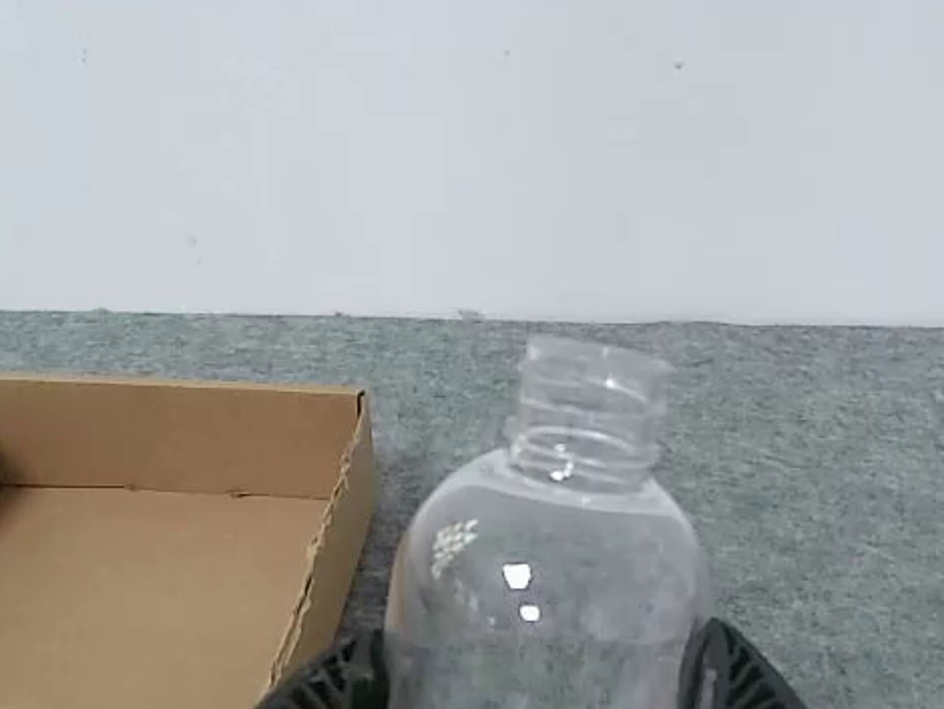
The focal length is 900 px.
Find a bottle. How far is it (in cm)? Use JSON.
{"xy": [545, 607], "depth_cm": 11.8}
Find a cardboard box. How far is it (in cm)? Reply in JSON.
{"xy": [129, 553], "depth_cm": 34.4}
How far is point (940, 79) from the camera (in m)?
0.42
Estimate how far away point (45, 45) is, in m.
0.41
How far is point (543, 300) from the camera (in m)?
0.49
